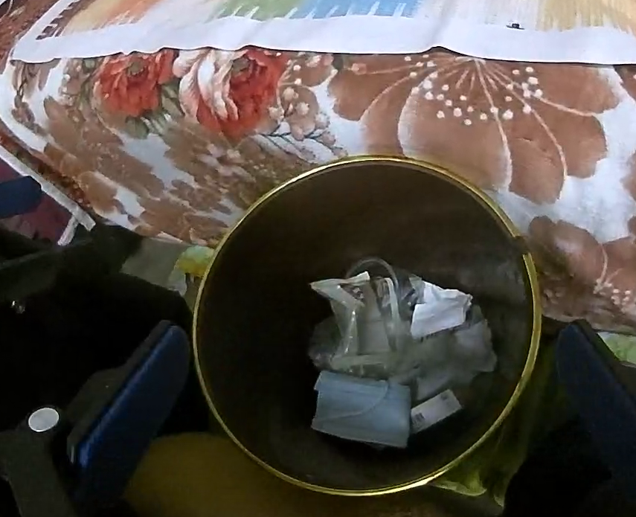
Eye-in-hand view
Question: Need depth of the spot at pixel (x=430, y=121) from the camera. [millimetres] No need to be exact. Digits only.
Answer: 296

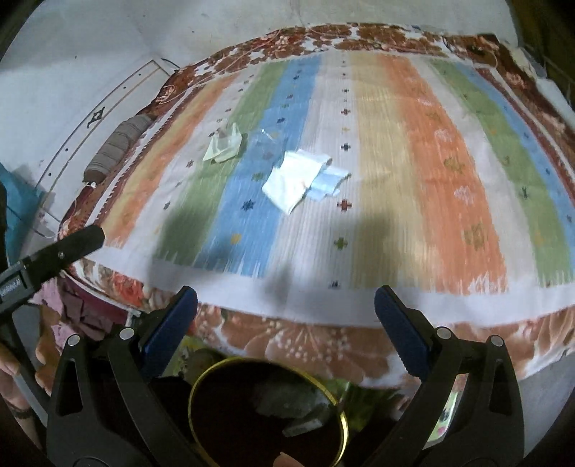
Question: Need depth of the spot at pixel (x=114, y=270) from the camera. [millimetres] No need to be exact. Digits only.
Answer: 351

